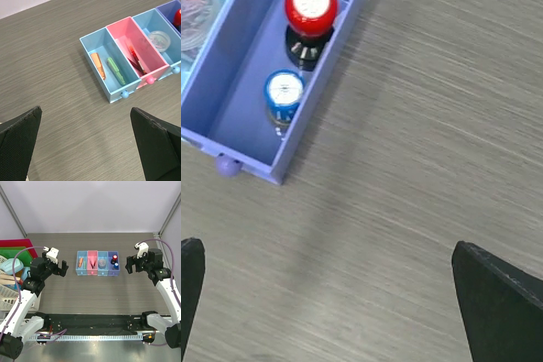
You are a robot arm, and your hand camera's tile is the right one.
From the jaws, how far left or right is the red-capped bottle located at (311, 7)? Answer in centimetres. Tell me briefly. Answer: 1.3 centimetres to the left.
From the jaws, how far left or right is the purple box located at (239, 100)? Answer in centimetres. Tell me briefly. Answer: 7.5 centimetres to the left.
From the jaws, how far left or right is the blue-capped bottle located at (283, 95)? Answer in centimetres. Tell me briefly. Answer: 3.1 centimetres to the left.
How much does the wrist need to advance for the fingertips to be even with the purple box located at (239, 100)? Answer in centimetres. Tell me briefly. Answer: 20.1 centimetres in the pointing direction.
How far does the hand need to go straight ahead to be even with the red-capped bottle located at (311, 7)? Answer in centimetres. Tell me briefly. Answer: Approx. 18.8 centimetres.
